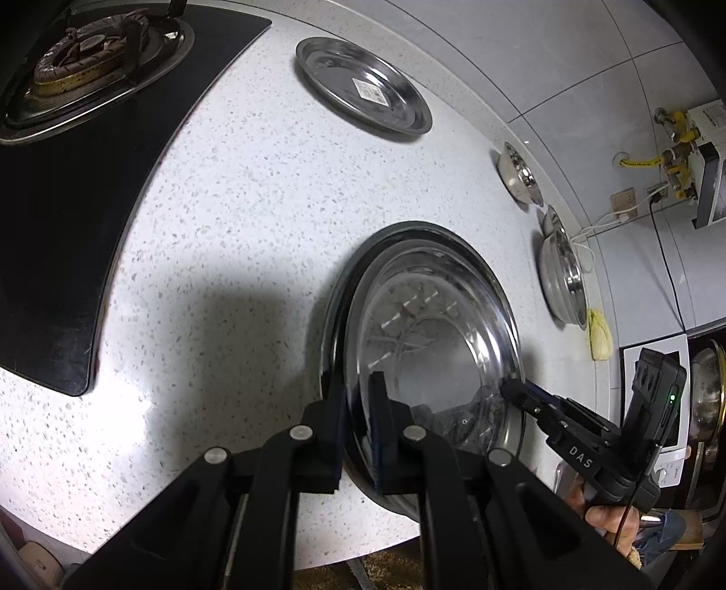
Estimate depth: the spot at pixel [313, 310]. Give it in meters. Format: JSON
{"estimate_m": 0.15}
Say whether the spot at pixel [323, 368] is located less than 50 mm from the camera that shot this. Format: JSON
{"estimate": false}
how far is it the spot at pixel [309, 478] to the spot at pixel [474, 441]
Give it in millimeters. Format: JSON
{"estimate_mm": 154}
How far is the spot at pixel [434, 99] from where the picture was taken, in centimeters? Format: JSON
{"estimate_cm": 34}
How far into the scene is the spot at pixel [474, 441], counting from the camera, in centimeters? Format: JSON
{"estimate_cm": 17}
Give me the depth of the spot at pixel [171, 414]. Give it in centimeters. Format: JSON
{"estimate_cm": 10}
